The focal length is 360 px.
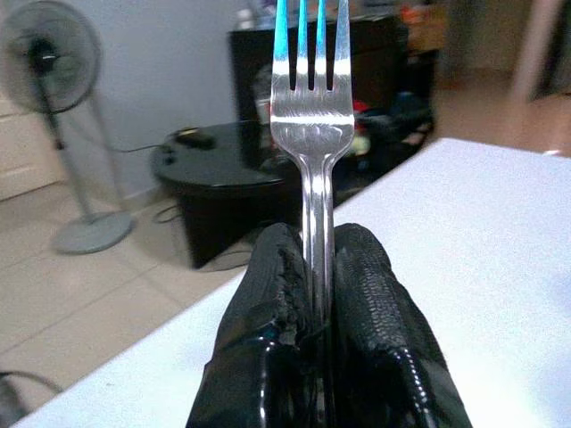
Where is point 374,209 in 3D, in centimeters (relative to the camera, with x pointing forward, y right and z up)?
(42.9, 10.6, 0.0)

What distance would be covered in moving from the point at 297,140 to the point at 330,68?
1.85 inches

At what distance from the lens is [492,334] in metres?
0.26

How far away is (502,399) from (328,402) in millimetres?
214

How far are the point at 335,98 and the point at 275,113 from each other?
2.0 centimetres

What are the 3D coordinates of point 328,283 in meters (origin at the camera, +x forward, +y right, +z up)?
(0.082, 0.010, -0.016)

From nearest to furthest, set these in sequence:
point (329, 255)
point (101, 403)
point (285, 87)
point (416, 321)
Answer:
1. point (416, 321)
2. point (329, 255)
3. point (285, 87)
4. point (101, 403)

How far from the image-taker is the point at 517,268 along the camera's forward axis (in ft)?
1.06

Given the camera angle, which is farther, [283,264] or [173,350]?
[173,350]

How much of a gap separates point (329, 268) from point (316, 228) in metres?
0.01

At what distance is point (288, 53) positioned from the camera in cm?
12.9

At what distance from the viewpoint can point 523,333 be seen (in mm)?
263

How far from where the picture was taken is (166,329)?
280 millimetres

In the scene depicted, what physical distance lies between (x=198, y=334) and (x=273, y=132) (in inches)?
8.30

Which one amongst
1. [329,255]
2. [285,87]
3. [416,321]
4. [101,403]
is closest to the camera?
[416,321]

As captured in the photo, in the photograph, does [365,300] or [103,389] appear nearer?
[365,300]

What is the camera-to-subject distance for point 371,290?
66 mm

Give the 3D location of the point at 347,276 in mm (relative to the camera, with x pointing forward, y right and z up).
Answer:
(73, 13, -13)

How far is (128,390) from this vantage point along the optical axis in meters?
0.24

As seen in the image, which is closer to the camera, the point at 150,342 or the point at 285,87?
the point at 285,87

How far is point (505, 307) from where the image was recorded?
286 mm

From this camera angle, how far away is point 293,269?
0.07 meters

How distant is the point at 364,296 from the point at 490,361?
9.29 inches
